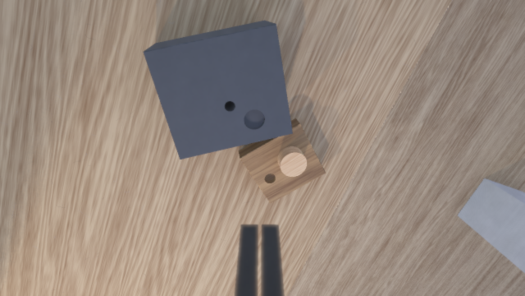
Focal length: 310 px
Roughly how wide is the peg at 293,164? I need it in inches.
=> 1
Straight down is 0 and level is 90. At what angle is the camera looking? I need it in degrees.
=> 26
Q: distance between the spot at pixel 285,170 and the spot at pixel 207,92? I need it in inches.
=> 4
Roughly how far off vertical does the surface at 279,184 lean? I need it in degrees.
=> 89
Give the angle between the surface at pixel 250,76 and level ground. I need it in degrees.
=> 0
